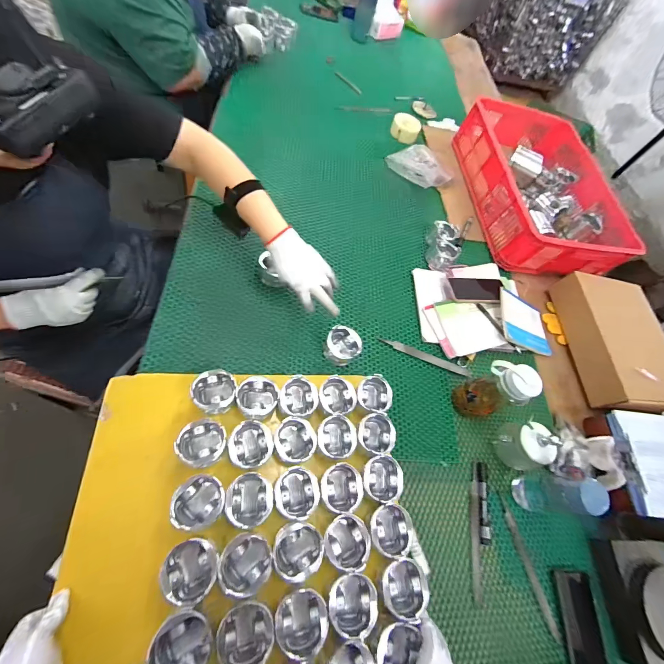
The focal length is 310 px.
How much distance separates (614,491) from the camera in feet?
2.141

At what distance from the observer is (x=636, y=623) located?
21.39 inches

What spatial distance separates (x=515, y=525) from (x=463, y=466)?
0.139 metres

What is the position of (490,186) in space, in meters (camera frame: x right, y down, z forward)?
(0.479, -0.438, 0.933)

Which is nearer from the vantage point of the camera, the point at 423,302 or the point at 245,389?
the point at 245,389

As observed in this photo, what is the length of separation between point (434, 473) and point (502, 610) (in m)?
0.244

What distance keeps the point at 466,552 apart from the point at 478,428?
0.235 meters

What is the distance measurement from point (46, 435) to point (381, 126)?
6.139ft

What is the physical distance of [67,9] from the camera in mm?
805

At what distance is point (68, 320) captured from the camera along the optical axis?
1.866 ft

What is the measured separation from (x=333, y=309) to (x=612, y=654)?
796 millimetres

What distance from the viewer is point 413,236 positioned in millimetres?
877

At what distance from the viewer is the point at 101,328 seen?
0.689 m

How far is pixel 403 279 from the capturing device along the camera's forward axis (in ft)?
2.642

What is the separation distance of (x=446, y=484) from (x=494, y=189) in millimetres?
831

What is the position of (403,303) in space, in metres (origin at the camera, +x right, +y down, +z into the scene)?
(0.179, -0.072, 0.771)

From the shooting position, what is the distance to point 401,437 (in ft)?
2.059

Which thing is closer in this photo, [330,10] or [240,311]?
[240,311]

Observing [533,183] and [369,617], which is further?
[533,183]

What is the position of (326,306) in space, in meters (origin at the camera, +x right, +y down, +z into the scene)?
(-0.010, -0.049, 0.590)

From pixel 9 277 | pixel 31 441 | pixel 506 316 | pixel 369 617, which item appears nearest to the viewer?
pixel 369 617

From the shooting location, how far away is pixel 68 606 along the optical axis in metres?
0.389

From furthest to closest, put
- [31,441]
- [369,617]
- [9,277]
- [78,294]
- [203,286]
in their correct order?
[31,441] → [203,286] → [78,294] → [9,277] → [369,617]
